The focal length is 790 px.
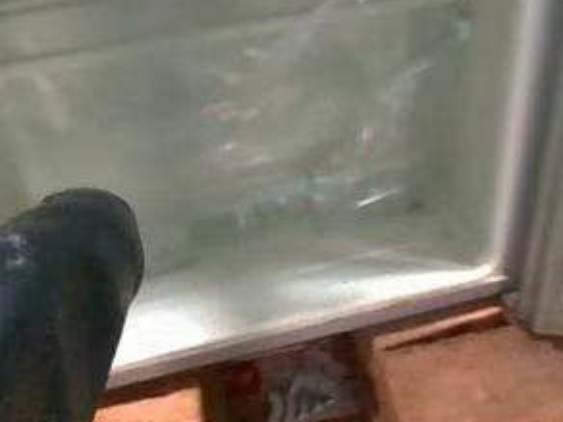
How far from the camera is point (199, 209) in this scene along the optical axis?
66.3 cm

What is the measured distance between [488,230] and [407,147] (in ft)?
0.332

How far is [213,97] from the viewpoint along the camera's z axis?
23.26 inches

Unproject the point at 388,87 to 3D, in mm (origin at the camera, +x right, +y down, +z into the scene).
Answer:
(87, -100, 628)

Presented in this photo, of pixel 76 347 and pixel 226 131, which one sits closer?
pixel 76 347

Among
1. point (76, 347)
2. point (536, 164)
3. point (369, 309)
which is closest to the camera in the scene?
point (76, 347)

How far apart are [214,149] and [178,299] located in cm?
13.6

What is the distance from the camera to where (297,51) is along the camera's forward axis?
1.907ft

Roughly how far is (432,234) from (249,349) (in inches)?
7.76

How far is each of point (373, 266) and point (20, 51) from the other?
342 millimetres

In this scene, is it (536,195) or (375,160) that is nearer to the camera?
(536,195)

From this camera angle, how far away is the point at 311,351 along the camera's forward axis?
90.4cm

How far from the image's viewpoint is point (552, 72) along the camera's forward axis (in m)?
0.508

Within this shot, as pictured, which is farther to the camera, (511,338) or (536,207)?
(511,338)

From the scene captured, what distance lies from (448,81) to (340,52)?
0.098 metres

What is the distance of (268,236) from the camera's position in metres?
0.705

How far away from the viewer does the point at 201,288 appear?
2.231 ft

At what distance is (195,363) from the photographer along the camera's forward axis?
0.649m

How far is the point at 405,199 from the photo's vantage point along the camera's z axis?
720mm

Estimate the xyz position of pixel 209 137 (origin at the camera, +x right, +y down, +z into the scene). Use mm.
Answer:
(-56, -57, 615)

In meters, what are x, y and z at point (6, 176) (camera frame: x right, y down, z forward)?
(-0.199, -0.026, 0.584)

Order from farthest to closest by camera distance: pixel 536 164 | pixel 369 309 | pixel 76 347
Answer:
pixel 369 309
pixel 536 164
pixel 76 347

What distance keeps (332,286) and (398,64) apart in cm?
19.7
